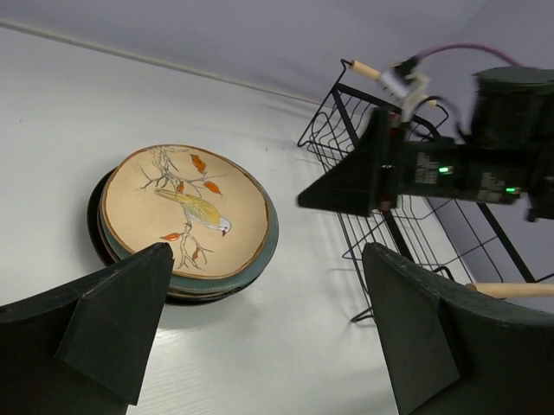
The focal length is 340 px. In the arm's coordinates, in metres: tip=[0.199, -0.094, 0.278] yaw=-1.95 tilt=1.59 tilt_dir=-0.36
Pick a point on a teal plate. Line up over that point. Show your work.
Teal plate: pixel (183, 284)
Going straight down, the gripper lands at: (140, 386)
Gap right in the image: about 0.011 m
Gap up in the image: about 0.091 m
Image right, in the arm's axes = (cos(yaw), sin(yaw)) = (cos(-1.95), sin(-1.95)) = (-0.370, -0.929)
Image up, in the arm's axes = (-sin(yaw), cos(yaw)) = (0.929, -0.370)
Move = gap right * image right + gap up * image up = 0.011 * (-0.370, -0.929) + 0.091 * (0.929, -0.370) = (0.080, -0.044) m
New position = tip + move = (0.199, -0.094) + (0.080, -0.044) = (0.279, -0.138) m
Distance to move = sqrt(0.080^2 + (-0.044)^2) = 0.091 m
Lined up already (within 0.02 m)? 0.091 >= 0.02, so no
